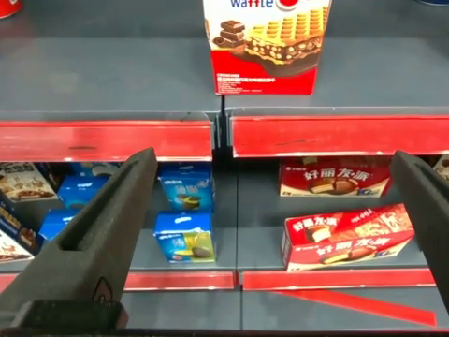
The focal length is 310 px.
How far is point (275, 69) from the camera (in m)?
0.253
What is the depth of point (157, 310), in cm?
75.4
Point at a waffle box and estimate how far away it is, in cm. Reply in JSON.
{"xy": [265, 33], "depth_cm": 22.9}
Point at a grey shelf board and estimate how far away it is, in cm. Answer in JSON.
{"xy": [275, 312], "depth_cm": 77.7}
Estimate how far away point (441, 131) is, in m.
0.272
